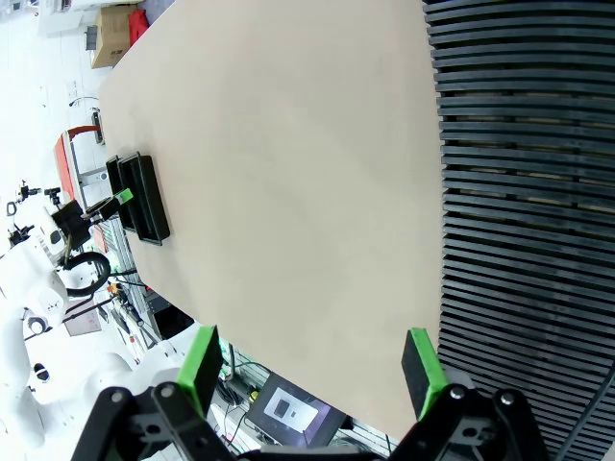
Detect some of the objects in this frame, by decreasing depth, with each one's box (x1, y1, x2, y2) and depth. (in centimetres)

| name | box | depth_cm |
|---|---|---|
| black electronic device | [91, 109, 105, 145] | 265.5 |
| cardboard box | [91, 6, 136, 68] | 211.3 |
| black electronic device | [145, 289, 194, 339] | 209.2 |
| red bag | [129, 10, 149, 46] | 208.2 |
| black electronic device | [246, 373, 346, 448] | 70.9 |

